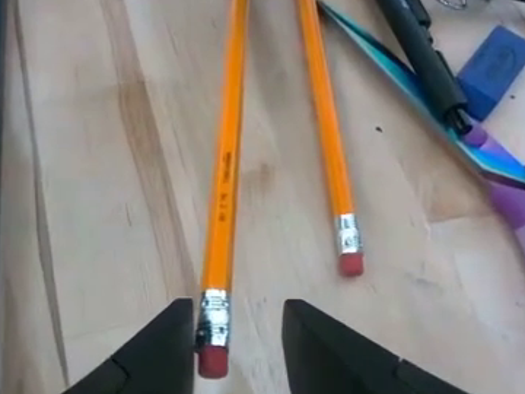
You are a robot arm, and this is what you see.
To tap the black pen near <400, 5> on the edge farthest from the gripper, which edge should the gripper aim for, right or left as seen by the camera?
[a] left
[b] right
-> b
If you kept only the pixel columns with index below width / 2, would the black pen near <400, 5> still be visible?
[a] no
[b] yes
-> a
